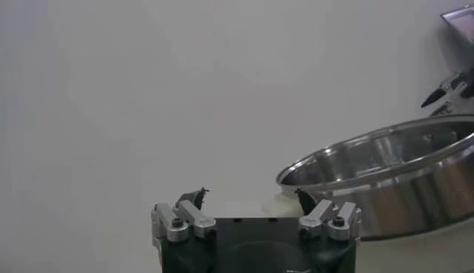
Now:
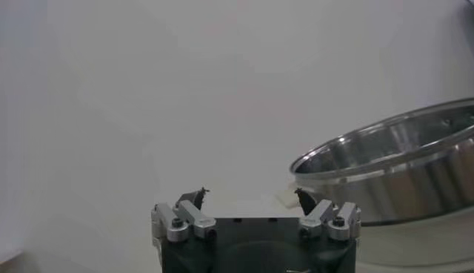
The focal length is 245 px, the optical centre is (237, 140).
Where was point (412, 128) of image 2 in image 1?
[396, 142]
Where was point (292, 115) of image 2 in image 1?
[279, 124]
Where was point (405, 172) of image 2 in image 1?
[391, 187]
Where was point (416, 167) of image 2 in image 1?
[402, 182]
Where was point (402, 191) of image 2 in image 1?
[388, 207]
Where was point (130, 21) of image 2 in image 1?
[118, 22]
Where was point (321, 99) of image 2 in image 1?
[309, 109]
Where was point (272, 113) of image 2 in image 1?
[260, 122]
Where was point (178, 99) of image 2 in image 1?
[164, 104]
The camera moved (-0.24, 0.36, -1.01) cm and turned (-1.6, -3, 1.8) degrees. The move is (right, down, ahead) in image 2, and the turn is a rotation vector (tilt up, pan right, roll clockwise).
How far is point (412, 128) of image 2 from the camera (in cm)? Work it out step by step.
Match in image 1: (396, 142)
Lens distortion: small
With the camera's turn undone = (396, 142) rotated by (1.6, 3, -1.8) degrees = (415, 130)
Shift in x = 415 − 412 = 3 px, too small to triangulate
Depth by eye ≈ 45.7 cm
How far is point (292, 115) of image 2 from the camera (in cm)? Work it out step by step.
Match in image 1: (279, 124)
Lens distortion: small
With the camera's turn undone = (279, 124) rotated by (1.6, 3, -1.8) degrees = (292, 115)
Shift in x = 292 − 292 = 0 px, too small to triangulate
Depth by eye ≈ 75.6 cm
